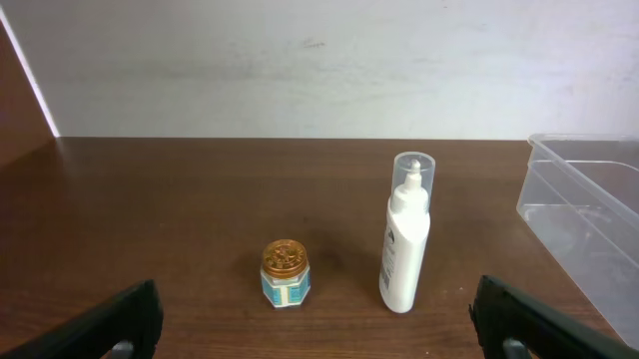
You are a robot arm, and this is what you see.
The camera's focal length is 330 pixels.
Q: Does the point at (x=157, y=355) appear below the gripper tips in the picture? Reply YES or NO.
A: YES.
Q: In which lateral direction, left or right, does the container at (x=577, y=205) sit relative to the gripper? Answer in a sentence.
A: The lateral correction needed for the container at (x=577, y=205) is to the right.
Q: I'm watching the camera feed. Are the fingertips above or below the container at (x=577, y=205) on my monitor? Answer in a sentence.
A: In the picture, the fingertips are below the container at (x=577, y=205).
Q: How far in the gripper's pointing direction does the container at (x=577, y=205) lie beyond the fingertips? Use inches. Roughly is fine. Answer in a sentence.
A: Depth-wise, along the approach, the container at (x=577, y=205) lies in front of the fingers by 8 in.
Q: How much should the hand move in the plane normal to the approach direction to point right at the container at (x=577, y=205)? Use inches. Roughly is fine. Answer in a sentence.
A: The sideways and vertical offset from the gripper's axis to the container at (x=577, y=205) is 10 in right and 3 in down.
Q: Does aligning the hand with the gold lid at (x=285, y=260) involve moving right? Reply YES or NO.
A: NO
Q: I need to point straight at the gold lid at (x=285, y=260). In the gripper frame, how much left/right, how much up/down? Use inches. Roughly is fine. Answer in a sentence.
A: To center the gold lid at (x=285, y=260) on the tool axis, the gripper moves 1 in left and 4 in down.
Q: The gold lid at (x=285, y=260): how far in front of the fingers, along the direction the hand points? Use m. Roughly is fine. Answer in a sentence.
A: The gold lid at (x=285, y=260) lies ahead of the gripper tips, along the gripper axis, by 0.15 m.
